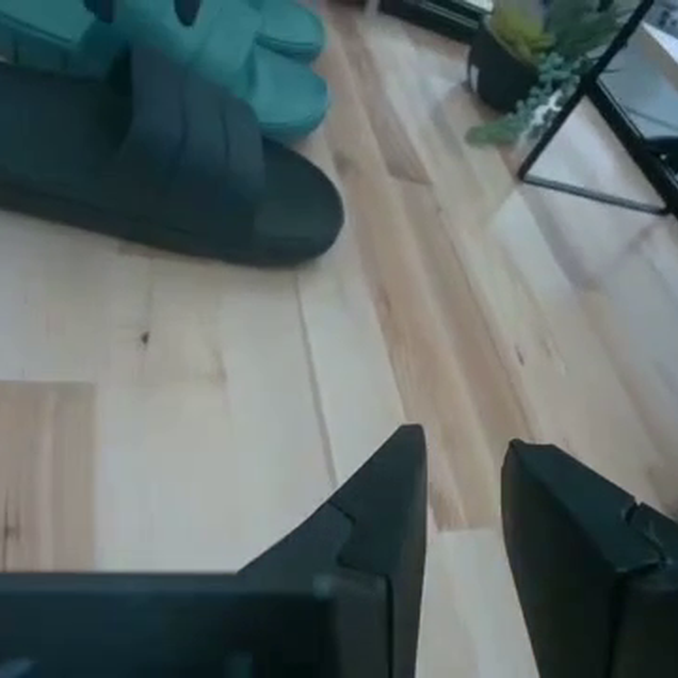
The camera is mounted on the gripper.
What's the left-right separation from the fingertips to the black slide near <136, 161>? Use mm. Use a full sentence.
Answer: For the fingers to line up with the black slide near <136, 161>, the hand should shift 128 mm left.
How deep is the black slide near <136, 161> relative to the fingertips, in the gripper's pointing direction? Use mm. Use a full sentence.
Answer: The approach depth from the fingertips to the black slide near <136, 161> is about 179 mm.
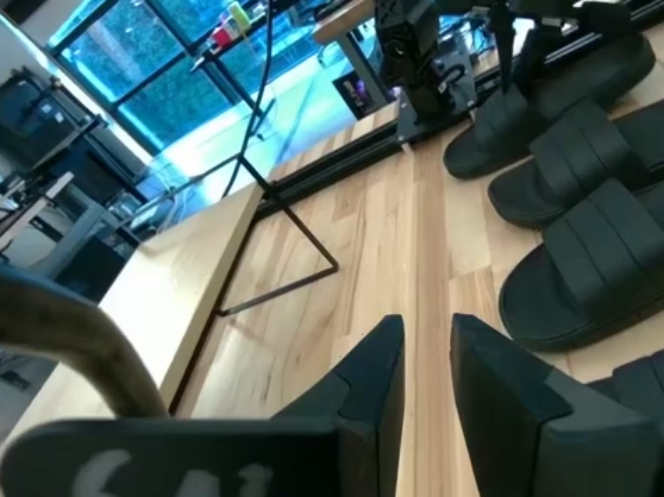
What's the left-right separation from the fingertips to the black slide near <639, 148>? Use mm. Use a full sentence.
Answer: For the fingers to line up with the black slide near <639, 148>, the hand should shift 201 mm right.
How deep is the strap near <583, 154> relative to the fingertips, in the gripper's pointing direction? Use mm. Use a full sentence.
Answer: The approach depth from the fingertips to the strap near <583, 154> is about 282 mm.
